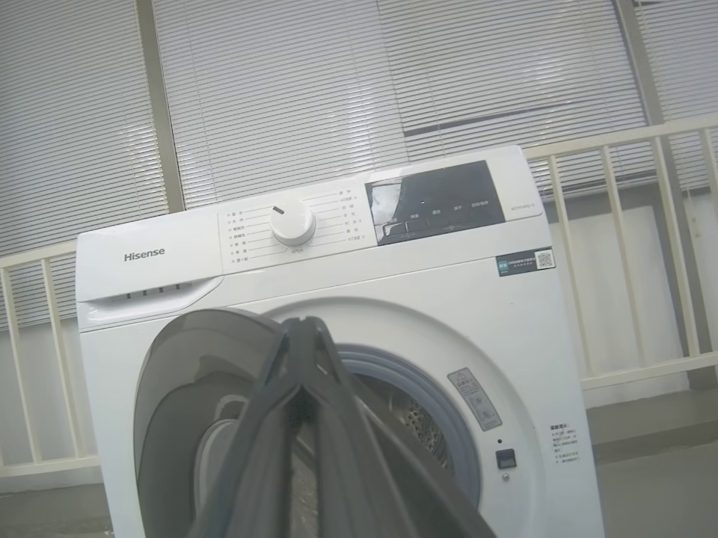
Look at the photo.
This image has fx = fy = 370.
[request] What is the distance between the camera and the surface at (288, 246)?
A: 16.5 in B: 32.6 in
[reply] A
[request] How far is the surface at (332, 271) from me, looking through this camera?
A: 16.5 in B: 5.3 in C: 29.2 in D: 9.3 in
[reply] A
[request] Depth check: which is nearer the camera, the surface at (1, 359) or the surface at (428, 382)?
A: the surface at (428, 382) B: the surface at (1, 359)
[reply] A
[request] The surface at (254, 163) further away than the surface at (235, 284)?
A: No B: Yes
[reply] B
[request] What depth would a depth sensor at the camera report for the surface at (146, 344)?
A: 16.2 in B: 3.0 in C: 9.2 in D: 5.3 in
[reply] A
